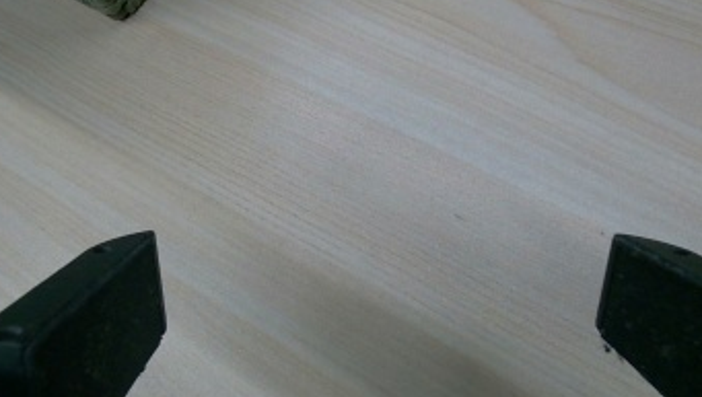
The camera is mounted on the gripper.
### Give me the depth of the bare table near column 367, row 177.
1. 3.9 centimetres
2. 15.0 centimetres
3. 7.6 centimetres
2

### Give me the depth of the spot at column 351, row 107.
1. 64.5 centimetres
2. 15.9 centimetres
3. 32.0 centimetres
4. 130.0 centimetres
2

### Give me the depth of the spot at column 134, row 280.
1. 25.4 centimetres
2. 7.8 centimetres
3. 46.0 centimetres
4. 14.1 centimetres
2

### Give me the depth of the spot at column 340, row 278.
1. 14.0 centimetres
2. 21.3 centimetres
1

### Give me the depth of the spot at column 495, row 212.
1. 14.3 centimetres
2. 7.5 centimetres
1

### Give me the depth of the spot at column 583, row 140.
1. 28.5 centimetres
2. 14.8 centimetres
2

